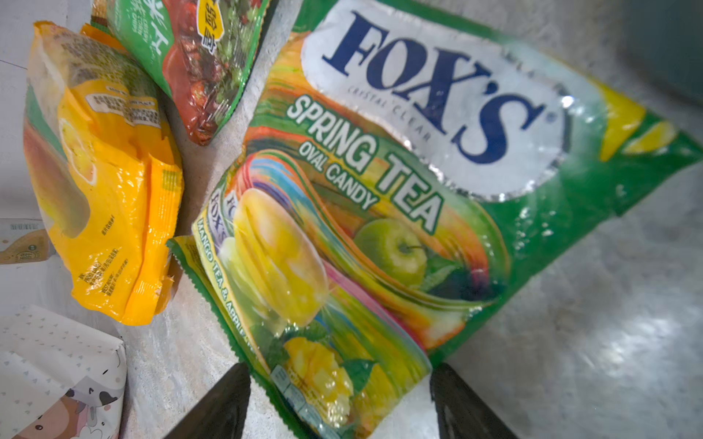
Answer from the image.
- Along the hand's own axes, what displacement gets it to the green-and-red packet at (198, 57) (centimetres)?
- The green-and-red packet at (198, 57) is 8 cm to the left, 11 cm up and 11 cm forward.
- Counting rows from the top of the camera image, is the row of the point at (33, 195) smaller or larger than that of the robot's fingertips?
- The row number is smaller for the point at (33, 195).
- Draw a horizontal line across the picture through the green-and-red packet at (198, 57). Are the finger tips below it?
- Yes.
